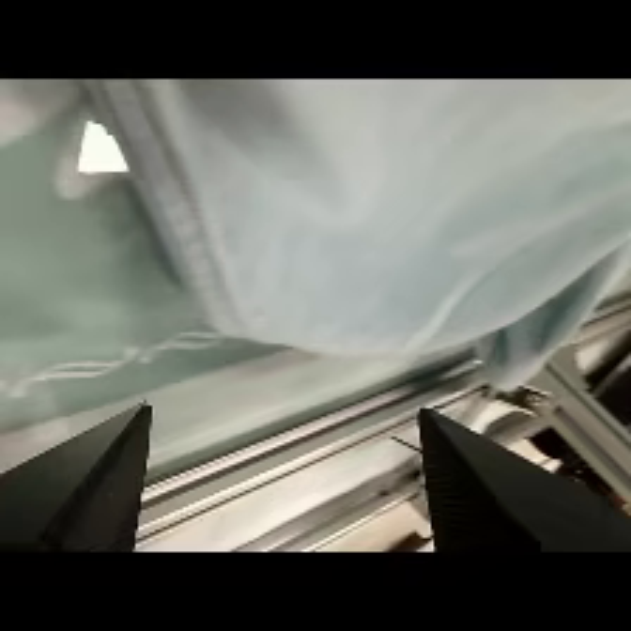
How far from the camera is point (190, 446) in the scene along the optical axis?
254 millimetres

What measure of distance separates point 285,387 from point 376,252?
0.067 meters

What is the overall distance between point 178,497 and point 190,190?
16.0 cm

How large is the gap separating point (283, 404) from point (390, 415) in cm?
9.2

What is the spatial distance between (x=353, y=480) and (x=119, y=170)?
0.291m

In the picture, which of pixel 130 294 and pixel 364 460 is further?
pixel 364 460

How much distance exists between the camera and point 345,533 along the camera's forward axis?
1.552 ft

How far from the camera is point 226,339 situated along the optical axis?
0.216 metres

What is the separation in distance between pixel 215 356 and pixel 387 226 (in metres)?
0.071

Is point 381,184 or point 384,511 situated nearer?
point 381,184

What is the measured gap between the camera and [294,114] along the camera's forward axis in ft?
0.532

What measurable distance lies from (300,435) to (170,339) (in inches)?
4.79

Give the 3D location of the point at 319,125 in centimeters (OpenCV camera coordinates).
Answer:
(0.6, -5.1, 17.1)

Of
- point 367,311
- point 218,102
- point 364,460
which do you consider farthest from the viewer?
point 364,460

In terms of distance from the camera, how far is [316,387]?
0.919 ft

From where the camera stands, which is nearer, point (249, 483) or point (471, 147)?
point (471, 147)

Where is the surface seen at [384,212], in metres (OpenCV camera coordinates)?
(0.029, -0.037, 0.217)

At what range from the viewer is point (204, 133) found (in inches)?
5.86

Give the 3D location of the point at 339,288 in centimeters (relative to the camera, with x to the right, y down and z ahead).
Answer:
(1.6, -1.3, 23.5)

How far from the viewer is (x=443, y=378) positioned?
361 mm

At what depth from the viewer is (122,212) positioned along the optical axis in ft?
0.506

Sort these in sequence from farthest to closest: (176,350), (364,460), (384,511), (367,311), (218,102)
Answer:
1. (384,511)
2. (364,460)
3. (367,311)
4. (176,350)
5. (218,102)

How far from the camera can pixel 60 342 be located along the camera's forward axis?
0.567 feet
